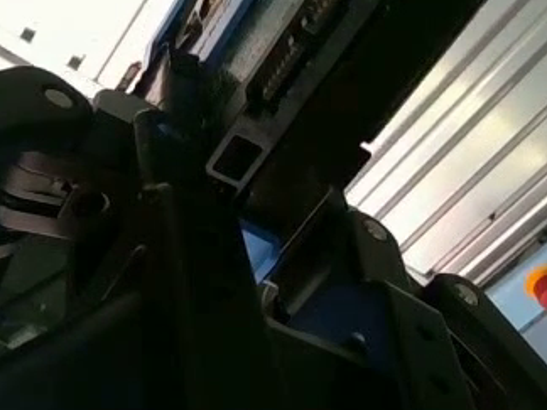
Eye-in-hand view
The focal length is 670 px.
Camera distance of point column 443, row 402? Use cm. about 8.7 centimetres
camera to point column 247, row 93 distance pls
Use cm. about 11.8 centimetres
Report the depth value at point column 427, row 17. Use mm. about 109 millimetres
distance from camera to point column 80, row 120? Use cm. about 10.5 centimetres
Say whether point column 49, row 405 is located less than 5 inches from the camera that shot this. yes
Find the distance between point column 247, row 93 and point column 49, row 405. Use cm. about 6.8 centimetres
